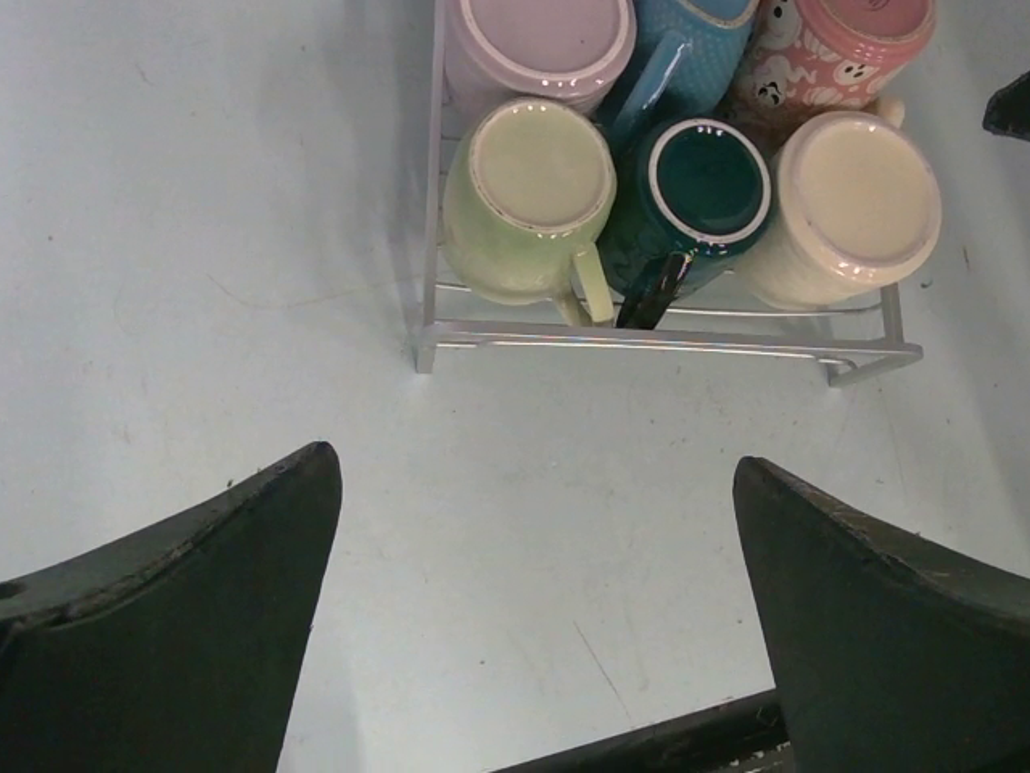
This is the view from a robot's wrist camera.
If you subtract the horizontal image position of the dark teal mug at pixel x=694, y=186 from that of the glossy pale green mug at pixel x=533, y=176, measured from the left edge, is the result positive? no
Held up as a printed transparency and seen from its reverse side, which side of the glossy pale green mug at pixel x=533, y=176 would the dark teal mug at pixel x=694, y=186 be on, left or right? left
